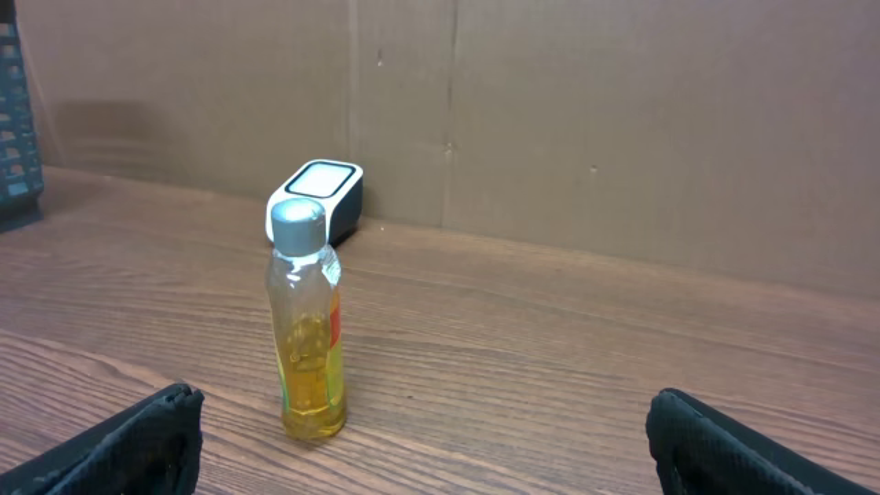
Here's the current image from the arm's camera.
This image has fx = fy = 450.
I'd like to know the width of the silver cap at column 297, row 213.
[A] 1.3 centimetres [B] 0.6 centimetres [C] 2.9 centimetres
C
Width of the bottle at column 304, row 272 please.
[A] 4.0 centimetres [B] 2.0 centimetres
A
